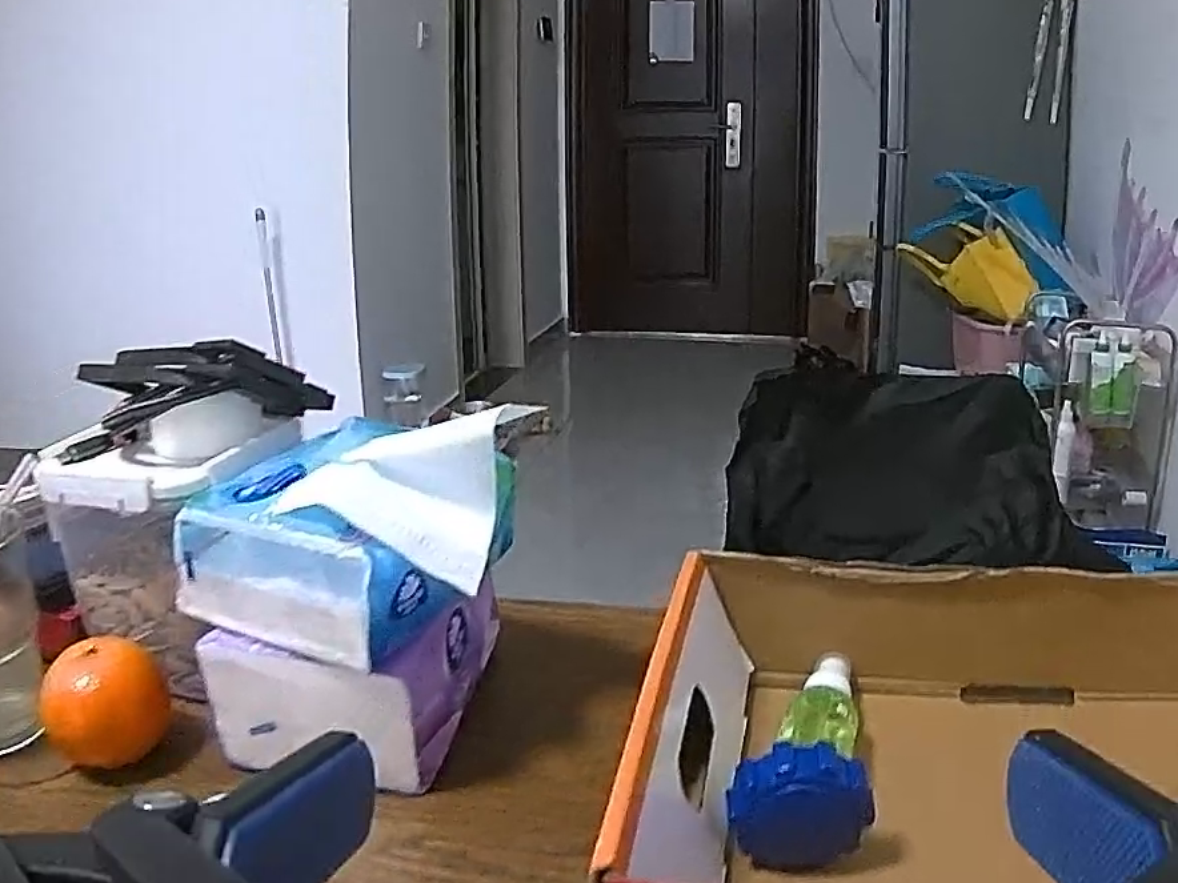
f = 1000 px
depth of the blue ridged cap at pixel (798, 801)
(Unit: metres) 0.340 metres
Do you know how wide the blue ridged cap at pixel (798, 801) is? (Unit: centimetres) 5.3 centimetres
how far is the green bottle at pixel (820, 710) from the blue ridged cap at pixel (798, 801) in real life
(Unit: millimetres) 78 millimetres
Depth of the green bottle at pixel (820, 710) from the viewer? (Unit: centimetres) 41.5 centimetres
